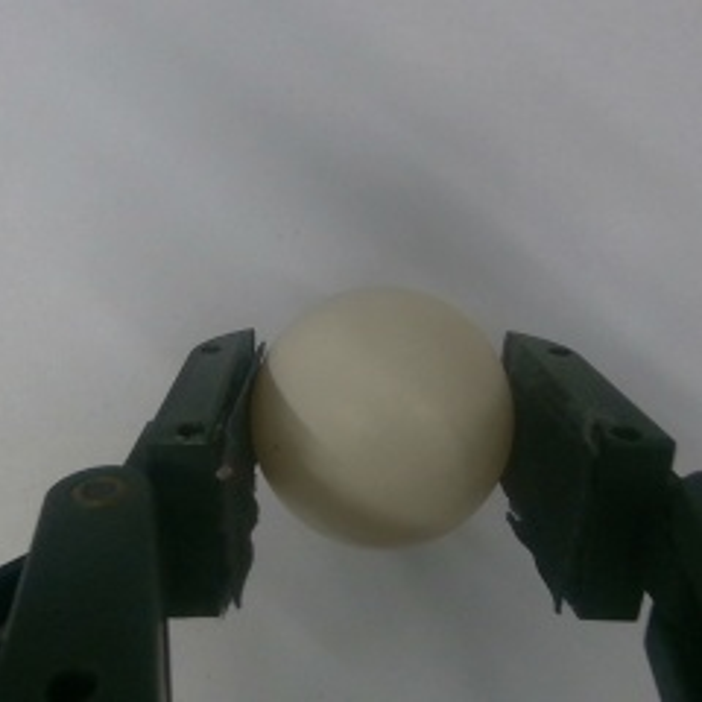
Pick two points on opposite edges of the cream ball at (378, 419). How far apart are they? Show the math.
Real size: about 3.7 cm
Opposite edges: (253, 419), (513, 419)
Size in pixels = 513 - 253 = 260 px
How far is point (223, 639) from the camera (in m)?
0.153
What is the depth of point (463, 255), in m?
0.165
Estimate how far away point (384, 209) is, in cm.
16.6
